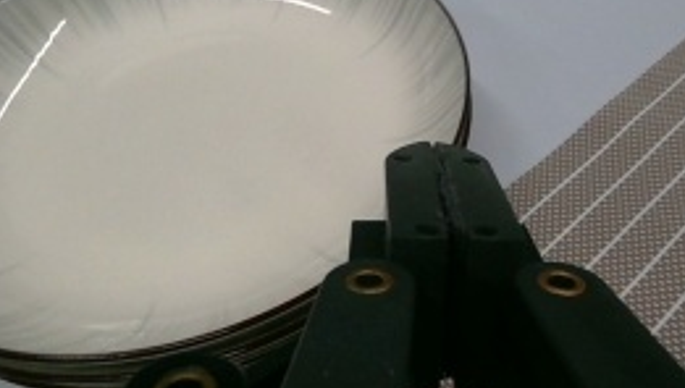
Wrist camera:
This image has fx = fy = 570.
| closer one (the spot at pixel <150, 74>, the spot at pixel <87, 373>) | The spot at pixel <87, 373>. |
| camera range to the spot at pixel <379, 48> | 209mm. |
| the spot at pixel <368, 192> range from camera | 187mm. |
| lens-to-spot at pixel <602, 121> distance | 208mm. |
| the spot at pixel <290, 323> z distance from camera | 126mm. |
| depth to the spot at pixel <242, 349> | 123mm. |
